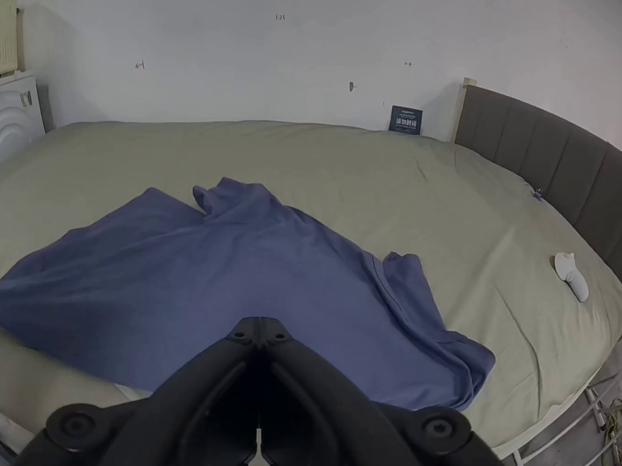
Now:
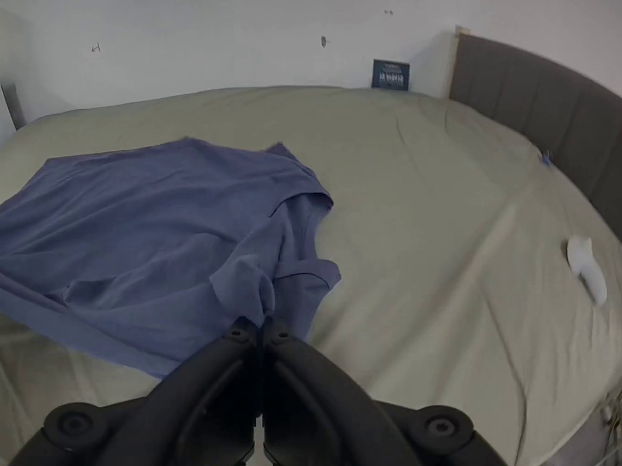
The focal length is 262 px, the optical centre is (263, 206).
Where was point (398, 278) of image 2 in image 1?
[439, 274]
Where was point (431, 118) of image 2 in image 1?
[443, 160]
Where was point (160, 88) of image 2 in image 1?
[197, 112]
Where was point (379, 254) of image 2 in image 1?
[424, 259]
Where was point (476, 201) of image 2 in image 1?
[483, 226]
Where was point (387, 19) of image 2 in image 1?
[406, 69]
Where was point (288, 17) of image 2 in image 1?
[322, 61]
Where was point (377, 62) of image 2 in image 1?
[395, 108]
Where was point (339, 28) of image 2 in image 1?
[365, 75]
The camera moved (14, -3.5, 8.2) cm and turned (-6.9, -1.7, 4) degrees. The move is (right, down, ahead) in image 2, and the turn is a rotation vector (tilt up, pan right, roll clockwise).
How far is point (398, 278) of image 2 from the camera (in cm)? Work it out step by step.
In image 1: (439, 274)
Lens distortion: too large to triangulate
Estimated depth ≈ 26.5 cm
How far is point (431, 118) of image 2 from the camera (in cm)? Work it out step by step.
In image 1: (443, 160)
Lens distortion: too large to triangulate
Estimated depth ≈ 63.8 cm
